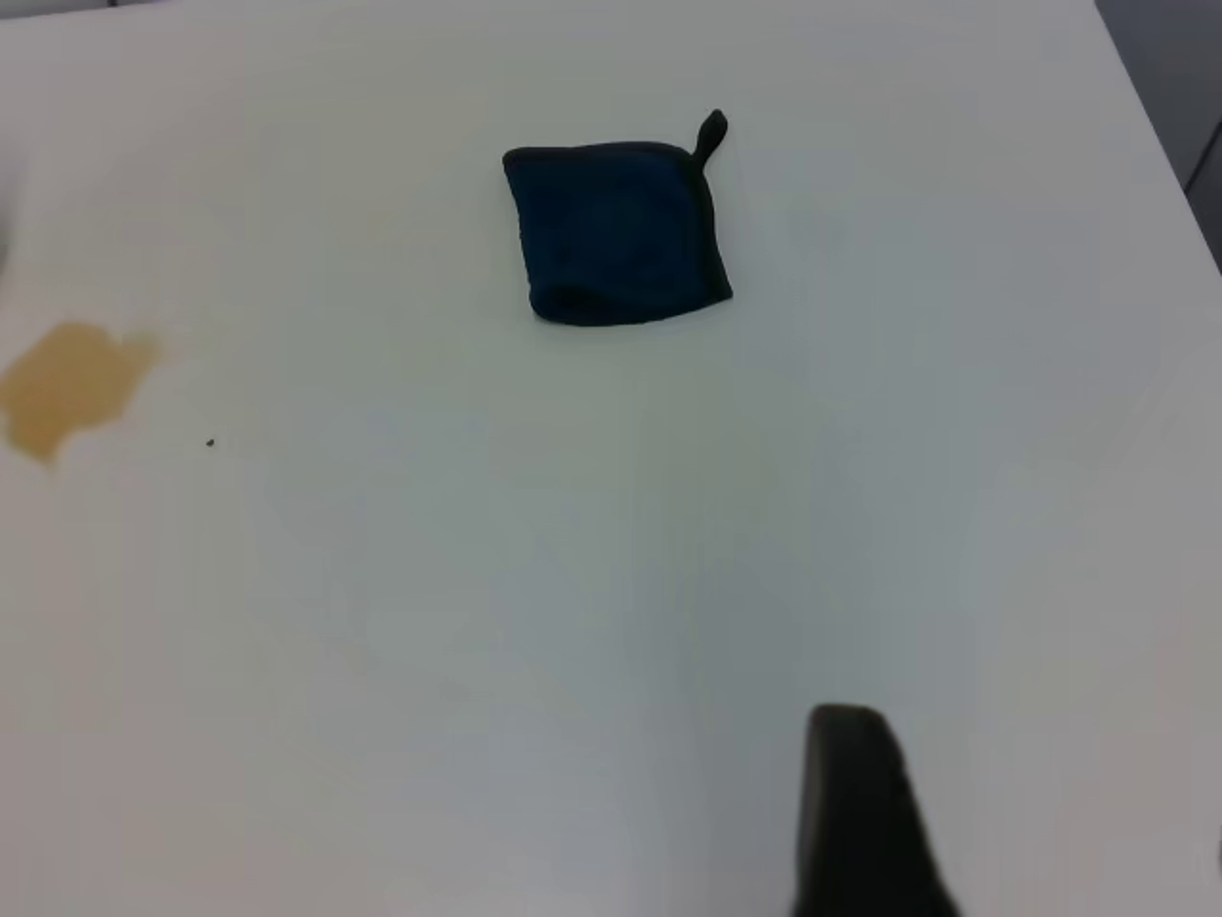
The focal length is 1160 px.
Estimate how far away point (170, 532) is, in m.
0.55
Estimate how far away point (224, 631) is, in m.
0.53
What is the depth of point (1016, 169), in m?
0.65
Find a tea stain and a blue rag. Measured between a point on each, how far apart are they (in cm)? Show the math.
Tea stain: pixel (75, 383), depth: about 59.9 cm
Blue rag: pixel (615, 230), depth: about 62.1 cm
Gap in the image plane: about 28.9 cm
Depth gap = 62.1 - 59.9 = 2.2 cm
Distance = sqrt(gap in the image plane^2 + depth gap^2) = sqrt(28.9^2 + 2.2^2) = 29.0 cm
